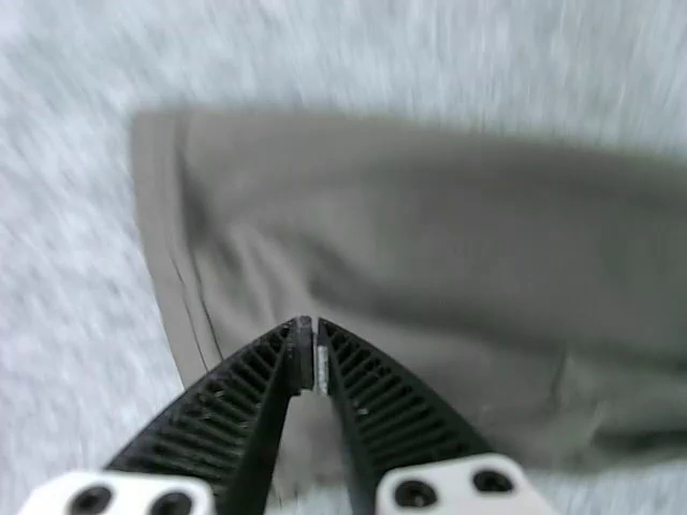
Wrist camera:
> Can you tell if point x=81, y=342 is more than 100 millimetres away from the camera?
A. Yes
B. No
A
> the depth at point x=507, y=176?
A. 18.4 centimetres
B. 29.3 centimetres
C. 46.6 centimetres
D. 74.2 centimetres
A
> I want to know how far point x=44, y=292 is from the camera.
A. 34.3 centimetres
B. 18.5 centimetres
B
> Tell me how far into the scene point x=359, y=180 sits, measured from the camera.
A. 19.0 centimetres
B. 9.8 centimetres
A
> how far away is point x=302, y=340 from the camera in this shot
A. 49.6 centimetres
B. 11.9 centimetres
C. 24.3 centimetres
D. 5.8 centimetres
B
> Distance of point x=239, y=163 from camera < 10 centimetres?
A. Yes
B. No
B
